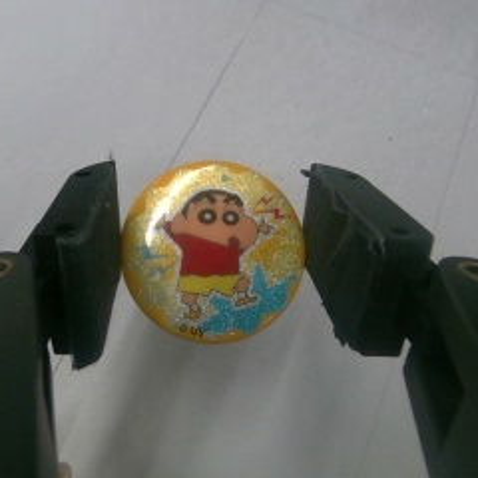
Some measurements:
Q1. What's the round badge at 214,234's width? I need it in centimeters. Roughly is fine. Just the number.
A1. 4

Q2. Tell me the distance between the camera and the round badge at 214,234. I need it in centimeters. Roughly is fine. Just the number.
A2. 9

